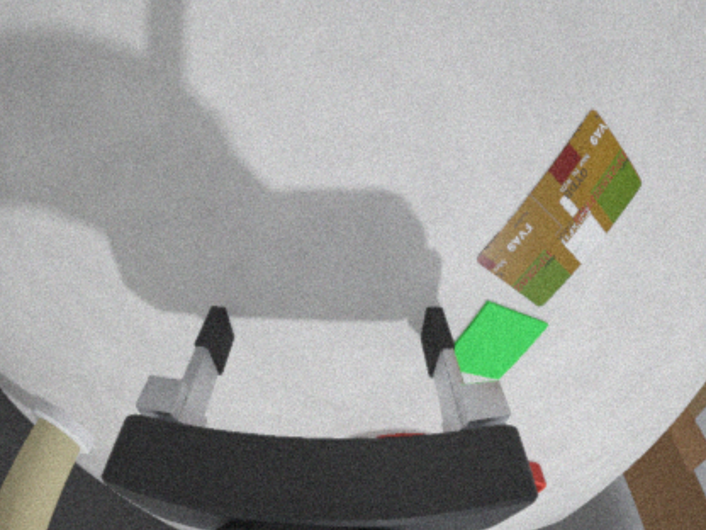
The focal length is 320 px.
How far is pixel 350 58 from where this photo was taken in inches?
3.65

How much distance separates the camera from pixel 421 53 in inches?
3.60

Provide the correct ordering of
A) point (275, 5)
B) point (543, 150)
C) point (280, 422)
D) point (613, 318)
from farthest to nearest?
point (280, 422) > point (613, 318) > point (543, 150) > point (275, 5)

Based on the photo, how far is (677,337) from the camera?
178 mm

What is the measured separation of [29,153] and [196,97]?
110 mm

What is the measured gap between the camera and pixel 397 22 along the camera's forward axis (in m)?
0.086

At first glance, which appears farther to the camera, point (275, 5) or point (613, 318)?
point (613, 318)

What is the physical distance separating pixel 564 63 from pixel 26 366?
471 mm

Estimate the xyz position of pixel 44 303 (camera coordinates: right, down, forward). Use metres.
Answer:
(-0.213, 0.030, 0.152)

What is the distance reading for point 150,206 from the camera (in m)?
0.119

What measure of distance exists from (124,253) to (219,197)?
0.064 m

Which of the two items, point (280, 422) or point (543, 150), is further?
point (280, 422)

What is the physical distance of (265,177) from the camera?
0.115 m

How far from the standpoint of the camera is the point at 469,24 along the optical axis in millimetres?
85

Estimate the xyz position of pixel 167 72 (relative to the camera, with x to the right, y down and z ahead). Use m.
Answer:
(-0.068, -0.071, 0.091)

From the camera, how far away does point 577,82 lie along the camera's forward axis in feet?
0.302

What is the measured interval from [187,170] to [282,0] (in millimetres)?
73
